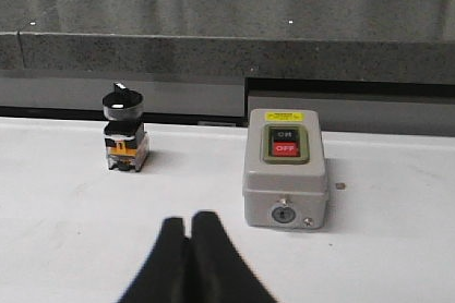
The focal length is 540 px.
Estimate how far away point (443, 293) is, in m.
0.334
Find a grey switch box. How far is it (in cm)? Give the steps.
Pixel: (284, 181)
Opposite edges: (244, 168), (324, 168)
Size in pixels = 324 - 244 = 80 px
Real size ~ 5.5 cm
Depth = focal length * real size / size in pixels = 540 * 5.5 / 80 = 37.1 cm
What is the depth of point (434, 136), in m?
0.511
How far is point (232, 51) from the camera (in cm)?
49.1
